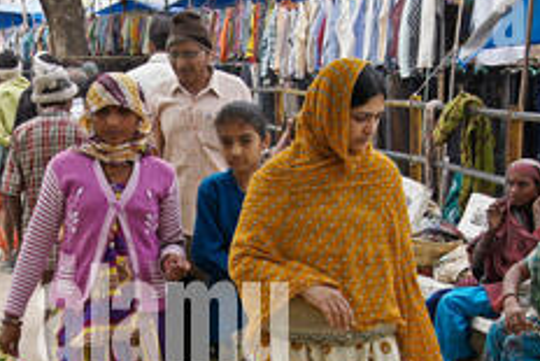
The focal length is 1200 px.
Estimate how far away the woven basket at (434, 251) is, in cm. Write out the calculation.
Endpoints: (411, 241), (462, 241)
Actual size ~ 36.1 cm
Size in pixels = 462 - 411 = 51 px
Distance from the camera = focal length * actual size / size in pixels = 1200 * 36.1 / 51 = 849.4 cm
